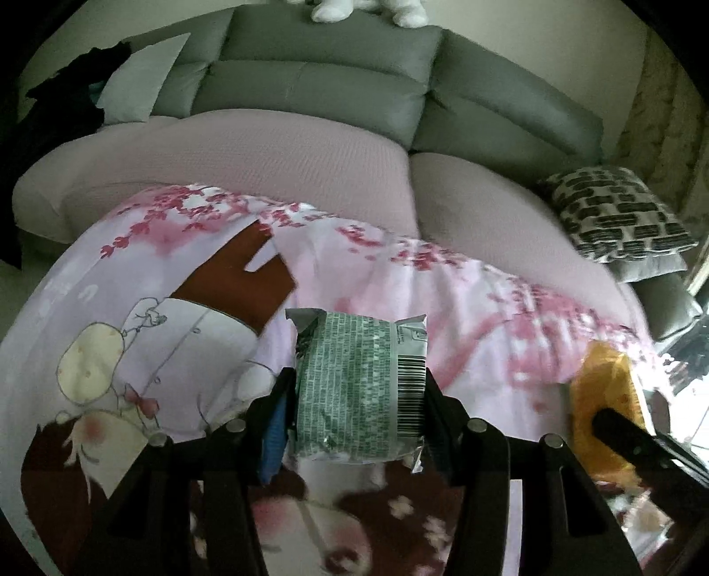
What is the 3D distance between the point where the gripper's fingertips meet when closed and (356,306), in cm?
8.6

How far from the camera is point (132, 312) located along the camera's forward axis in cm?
15.0

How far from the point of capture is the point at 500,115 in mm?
645

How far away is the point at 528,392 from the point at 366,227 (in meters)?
0.240

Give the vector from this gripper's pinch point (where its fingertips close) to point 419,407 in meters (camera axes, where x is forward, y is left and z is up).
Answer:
(-0.035, -0.025, -0.004)

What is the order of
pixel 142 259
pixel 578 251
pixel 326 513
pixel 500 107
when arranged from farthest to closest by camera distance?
pixel 500 107 → pixel 578 251 → pixel 142 259 → pixel 326 513

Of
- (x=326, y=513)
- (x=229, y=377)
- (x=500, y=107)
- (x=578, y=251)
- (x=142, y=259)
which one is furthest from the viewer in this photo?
(x=500, y=107)

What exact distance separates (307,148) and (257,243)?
336 millimetres

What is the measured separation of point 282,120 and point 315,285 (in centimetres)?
59.1

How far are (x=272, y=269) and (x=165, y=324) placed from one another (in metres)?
0.096

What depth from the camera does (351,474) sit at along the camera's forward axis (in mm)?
135

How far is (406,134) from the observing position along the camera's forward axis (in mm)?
717

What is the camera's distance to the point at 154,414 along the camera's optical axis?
117 mm

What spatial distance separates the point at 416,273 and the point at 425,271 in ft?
0.038

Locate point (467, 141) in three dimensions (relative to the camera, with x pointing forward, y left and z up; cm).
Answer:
(67.6, -35.1, 50.2)

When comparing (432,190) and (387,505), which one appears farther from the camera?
(432,190)

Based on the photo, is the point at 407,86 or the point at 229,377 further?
the point at 407,86

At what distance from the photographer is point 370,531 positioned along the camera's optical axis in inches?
4.43

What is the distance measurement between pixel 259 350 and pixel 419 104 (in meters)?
0.879

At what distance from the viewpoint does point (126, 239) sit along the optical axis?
194mm

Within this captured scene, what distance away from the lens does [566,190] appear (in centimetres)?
49.5

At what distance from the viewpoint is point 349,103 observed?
0.650 m

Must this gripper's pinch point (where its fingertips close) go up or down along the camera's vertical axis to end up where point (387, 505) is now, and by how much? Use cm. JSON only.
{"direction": "down", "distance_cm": 8.1}

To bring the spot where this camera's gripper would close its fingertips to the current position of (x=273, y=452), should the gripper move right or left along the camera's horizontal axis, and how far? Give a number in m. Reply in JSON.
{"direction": "left", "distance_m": 0.026}

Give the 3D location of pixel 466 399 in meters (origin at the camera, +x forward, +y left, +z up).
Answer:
(0.181, -0.084, -0.070)

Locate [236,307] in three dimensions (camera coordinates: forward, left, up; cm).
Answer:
(18.0, 8.2, -0.2)

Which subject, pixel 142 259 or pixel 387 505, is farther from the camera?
pixel 142 259
